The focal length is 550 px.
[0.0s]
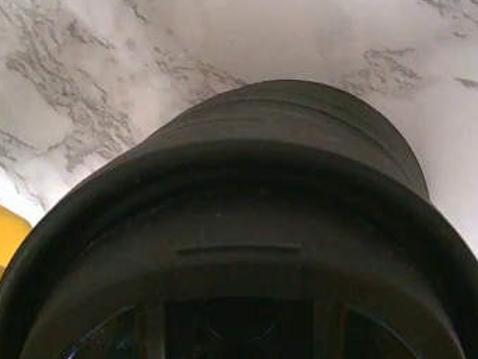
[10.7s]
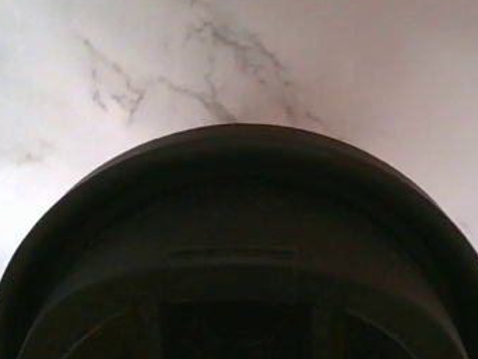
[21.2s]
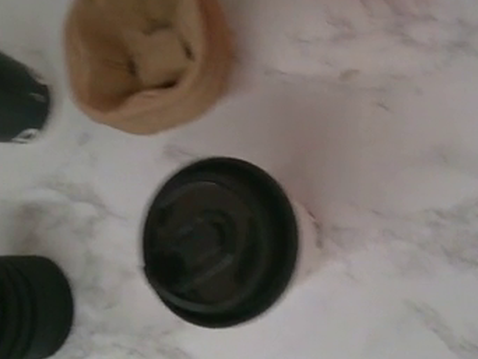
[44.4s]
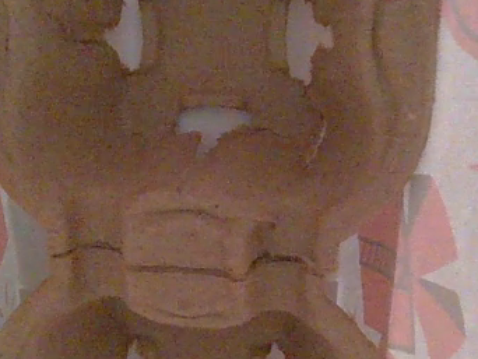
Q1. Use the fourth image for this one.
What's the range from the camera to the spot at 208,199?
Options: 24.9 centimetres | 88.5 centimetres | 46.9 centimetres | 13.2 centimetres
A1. 13.2 centimetres

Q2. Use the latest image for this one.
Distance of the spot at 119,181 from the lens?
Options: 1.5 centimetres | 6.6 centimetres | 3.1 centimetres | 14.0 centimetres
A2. 14.0 centimetres

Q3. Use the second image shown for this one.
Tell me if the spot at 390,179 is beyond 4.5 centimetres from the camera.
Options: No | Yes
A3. Yes

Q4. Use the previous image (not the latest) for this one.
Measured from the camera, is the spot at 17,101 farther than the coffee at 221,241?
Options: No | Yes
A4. Yes

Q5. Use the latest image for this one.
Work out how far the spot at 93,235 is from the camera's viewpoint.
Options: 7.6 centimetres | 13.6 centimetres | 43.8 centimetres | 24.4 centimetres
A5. 13.6 centimetres

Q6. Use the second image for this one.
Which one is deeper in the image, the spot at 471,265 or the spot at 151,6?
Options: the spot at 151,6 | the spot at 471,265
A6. the spot at 151,6

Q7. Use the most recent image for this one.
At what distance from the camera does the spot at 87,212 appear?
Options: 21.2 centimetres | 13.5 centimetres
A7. 13.5 centimetres

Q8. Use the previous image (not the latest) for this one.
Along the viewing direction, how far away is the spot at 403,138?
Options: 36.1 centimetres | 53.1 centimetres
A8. 36.1 centimetres

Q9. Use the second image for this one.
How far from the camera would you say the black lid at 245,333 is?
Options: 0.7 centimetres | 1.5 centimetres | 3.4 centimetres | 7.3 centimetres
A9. 7.3 centimetres

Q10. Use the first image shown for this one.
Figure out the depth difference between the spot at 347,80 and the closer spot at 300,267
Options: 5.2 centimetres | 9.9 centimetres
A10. 9.9 centimetres

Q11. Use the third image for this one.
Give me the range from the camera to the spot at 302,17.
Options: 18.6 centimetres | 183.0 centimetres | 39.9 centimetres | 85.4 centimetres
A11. 39.9 centimetres

